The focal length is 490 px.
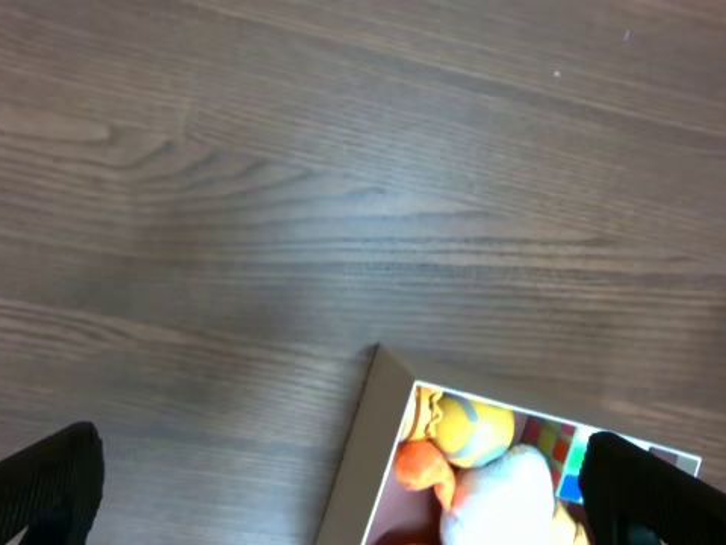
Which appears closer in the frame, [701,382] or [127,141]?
[127,141]

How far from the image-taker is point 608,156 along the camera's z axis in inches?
14.92

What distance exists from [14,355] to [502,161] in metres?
0.36

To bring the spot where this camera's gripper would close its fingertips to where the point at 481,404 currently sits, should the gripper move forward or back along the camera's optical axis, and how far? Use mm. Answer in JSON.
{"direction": "forward", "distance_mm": 220}

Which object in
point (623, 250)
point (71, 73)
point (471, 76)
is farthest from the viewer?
point (623, 250)

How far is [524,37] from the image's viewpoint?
0.36m

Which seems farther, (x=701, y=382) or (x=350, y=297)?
(x=701, y=382)

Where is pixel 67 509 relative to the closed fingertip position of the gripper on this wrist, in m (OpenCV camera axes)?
(-0.046, 0.007, -0.013)

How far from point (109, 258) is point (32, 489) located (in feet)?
0.90

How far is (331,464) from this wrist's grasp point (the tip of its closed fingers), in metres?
0.28

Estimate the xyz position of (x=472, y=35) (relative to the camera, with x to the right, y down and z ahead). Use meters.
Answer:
(0.078, -0.169, 0.353)

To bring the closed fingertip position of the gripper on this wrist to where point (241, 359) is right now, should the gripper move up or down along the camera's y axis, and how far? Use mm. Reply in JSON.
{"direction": "down", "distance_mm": 26}

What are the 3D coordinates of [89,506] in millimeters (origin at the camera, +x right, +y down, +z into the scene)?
(-51, 44, 90)

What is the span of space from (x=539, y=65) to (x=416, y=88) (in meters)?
0.10

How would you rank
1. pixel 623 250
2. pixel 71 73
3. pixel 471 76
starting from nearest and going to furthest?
pixel 71 73
pixel 471 76
pixel 623 250

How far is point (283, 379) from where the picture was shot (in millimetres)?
344

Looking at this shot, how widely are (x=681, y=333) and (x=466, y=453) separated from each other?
0.722 feet

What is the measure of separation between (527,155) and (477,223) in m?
0.06

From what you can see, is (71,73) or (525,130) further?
(525,130)

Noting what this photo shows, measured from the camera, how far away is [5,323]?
1.009 ft

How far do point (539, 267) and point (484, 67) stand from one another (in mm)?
151

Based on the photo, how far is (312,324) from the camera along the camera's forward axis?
34.6cm

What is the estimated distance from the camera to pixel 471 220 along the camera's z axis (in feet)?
1.19

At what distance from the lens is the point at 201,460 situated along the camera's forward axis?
33.7 centimetres

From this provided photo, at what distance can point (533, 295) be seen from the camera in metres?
0.38

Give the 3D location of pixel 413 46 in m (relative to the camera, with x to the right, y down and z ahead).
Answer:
(0.035, -0.159, 0.345)

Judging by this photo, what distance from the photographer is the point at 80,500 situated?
0.282ft
